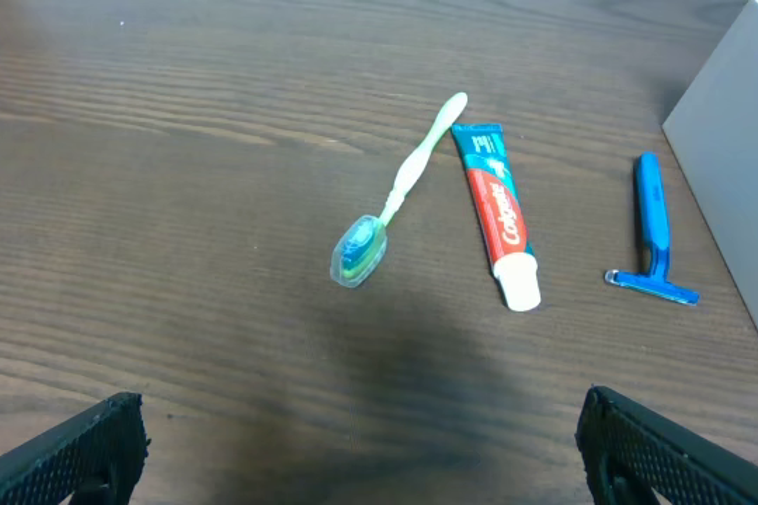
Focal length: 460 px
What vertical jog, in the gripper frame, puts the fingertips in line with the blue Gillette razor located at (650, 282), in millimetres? 45 down
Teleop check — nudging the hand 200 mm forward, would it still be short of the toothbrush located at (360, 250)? No
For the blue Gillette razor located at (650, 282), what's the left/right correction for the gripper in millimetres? 155 right
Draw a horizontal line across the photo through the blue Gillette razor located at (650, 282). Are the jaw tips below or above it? Below
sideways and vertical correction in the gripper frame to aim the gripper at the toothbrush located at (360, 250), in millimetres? 4 right, 29 down
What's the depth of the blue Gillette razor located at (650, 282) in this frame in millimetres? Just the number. 234
